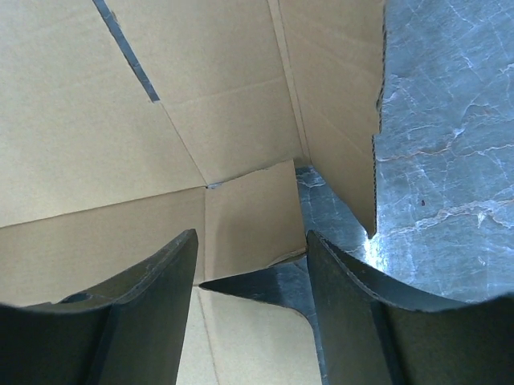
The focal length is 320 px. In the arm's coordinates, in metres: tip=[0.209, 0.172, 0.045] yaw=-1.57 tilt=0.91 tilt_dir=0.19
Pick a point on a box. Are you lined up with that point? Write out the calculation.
Box: at (241, 208)
Going straight down, the gripper lands at: (260, 233)
Offset right in the image ≈ -0.013 m
Offset up in the image ≈ 0.012 m
Image right, in the arm's axes = (cos(yaw), sin(yaw)) = (cos(-1.57), sin(-1.57)) = (0.001, -1.000)
Image up, in the arm's axes = (-sin(yaw), cos(yaw)) = (1.000, 0.001)
Move = offset right × image right + offset up × image up = -0.013 × (0.001, -1.000) + 0.012 × (1.000, 0.001) = (0.012, 0.013) m
Target = tip + move = (0.209, 0.172) + (0.012, 0.013) = (0.221, 0.185) m
Distance to move = √(0.012² + 0.013²) = 0.018 m
Lined up (within 0.02 m)? 0.018 < 0.02, so yes
